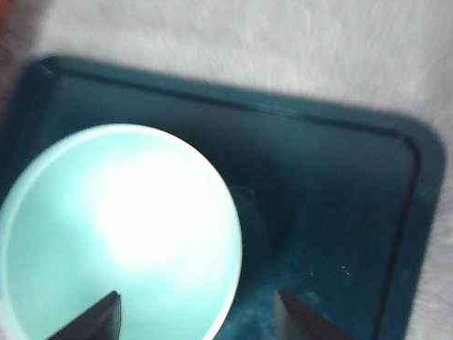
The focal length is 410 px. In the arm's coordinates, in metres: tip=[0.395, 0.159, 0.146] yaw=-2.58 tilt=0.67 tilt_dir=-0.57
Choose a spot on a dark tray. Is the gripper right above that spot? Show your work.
Dark tray: at (334, 184)
Where the gripper would land: (259, 304)
Error right in the picture ≈ 0.042 m
Error up in the picture ≈ 0.063 m
Picture right, in the arm's axes = (cos(yaw), sin(yaw)) = (cos(-2.58), sin(-2.58)) = (-0.846, -0.533)
Picture up, in the arm's axes = (-sin(yaw), cos(yaw)) = (0.533, -0.846)
Move = error right × picture right + error up × picture up = 0.042 × (-0.846, -0.533) + 0.063 × (0.533, -0.846) = (-0.002, -0.076) m
Goal = tip + move = (0.395, 0.159) + (-0.002, -0.076) = (0.393, 0.083) m
Distance to move = √((-0.002)² + (-0.076)²) = 0.076 m
Lined up (within 0.02 m)? 0.076 ≥ 0.02, so no
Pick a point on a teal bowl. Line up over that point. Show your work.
Teal bowl: at (121, 209)
Where the gripper would land: (259, 304)
Error right in the picture ≈ -0.080 m
Error up in the picture ≈ 0.054 m
Picture right, in the arm's axes = (cos(yaw), sin(yaw)) = (cos(-2.58), sin(-2.58)) = (-0.846, -0.533)
Picture up, in the arm's axes = (-sin(yaw), cos(yaw)) = (0.533, -0.846)
Move = error right × picture right + error up × picture up = -0.080 × (-0.846, -0.533) + 0.054 × (0.533, -0.846) = (0.096, -0.003) m
Goal = tip + move = (0.395, 0.159) + (0.096, -0.003) = (0.491, 0.156) m
Distance to move = √(0.096² + (-0.003)²) = 0.096 m
Already lined up (within 0.02 m)? 0.096 ≥ 0.02, so no
